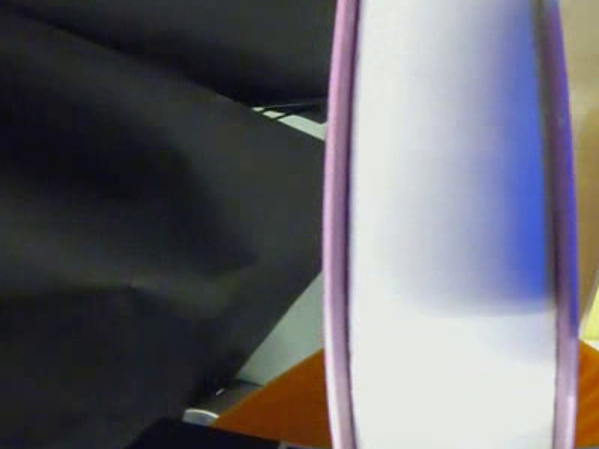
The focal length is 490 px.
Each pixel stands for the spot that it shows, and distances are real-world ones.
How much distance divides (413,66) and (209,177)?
47.1 cm

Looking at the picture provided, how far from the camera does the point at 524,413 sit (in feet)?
0.245

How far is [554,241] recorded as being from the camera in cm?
7.3

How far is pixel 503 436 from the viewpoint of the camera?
0.076 m

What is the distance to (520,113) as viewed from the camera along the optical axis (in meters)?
0.074

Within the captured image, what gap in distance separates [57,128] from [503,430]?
0.394 m

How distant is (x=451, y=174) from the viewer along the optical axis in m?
0.078

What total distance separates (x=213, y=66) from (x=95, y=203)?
201 mm

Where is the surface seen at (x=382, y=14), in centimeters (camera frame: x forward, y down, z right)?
(8.2, -4.5, 1.4)

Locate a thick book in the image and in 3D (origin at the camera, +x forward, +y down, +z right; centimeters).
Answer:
(449, 235), at (7.8, 0.2, 2.5)

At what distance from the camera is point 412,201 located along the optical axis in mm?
81

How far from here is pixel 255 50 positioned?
48.5 centimetres

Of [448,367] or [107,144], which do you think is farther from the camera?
[107,144]

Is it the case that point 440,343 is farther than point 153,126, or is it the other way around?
point 153,126

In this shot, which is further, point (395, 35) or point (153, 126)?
point (153, 126)

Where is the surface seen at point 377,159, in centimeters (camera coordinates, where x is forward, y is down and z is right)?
(8.2, -1.3, 1.4)

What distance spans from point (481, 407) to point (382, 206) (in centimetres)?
4.5

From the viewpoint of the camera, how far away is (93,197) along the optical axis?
1.427 ft
